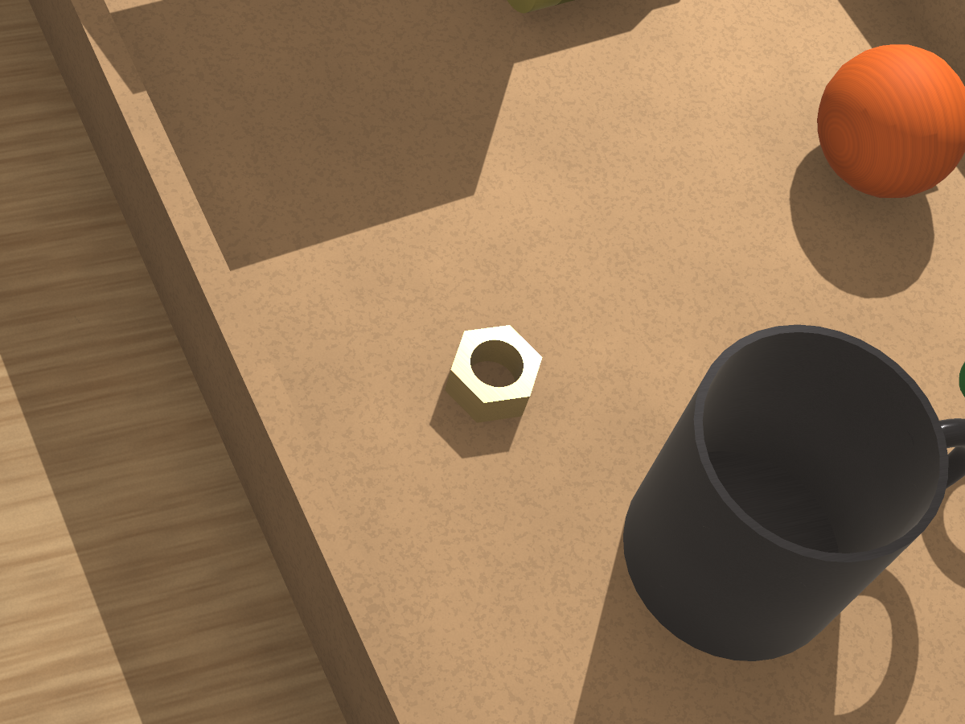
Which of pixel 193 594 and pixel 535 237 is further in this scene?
pixel 535 237

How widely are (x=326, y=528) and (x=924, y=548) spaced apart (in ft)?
0.827

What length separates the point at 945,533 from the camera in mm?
618

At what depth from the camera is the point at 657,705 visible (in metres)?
0.563

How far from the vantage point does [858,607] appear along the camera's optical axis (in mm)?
596

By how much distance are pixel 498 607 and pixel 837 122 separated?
0.843 ft

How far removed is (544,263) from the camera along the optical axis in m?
0.650

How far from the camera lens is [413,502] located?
1.927 feet

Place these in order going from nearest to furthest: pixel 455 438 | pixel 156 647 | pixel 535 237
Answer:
pixel 156 647
pixel 455 438
pixel 535 237

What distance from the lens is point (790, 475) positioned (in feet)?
2.017

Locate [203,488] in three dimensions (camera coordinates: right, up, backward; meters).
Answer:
(-0.104, -0.047, -0.579)

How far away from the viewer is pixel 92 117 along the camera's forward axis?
0.626 metres

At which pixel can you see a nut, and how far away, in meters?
[503,353], 0.616 meters

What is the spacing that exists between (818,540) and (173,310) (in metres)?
0.264

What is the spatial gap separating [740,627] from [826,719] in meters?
0.056

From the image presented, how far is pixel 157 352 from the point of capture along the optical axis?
60.4 centimetres

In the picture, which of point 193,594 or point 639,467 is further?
point 639,467

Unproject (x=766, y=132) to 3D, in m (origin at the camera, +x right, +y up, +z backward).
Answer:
(0.129, 0.104, -0.705)
